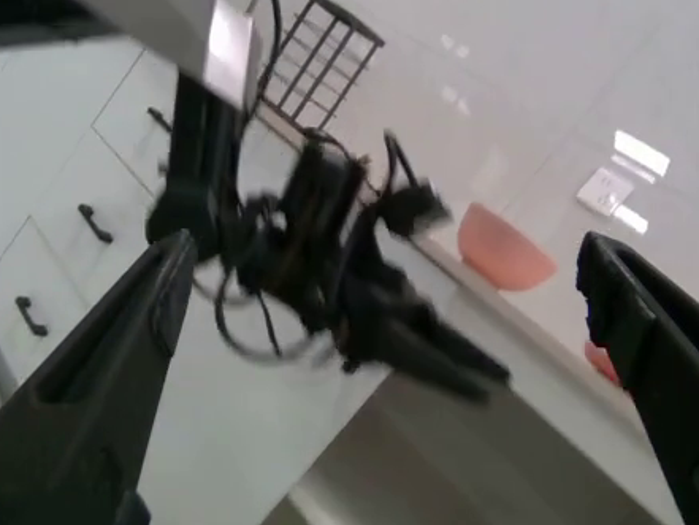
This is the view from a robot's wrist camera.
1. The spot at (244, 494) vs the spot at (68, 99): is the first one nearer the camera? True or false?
True.
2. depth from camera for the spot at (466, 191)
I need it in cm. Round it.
From the look of it, the spot at (466, 191) is 126 centimeters from the camera.
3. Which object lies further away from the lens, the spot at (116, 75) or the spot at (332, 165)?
Between the spot at (116, 75) and the spot at (332, 165), the one lying at greater depth is the spot at (116, 75).
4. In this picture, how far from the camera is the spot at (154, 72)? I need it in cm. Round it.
Measured from the camera, the spot at (154, 72) is 100 centimeters away.
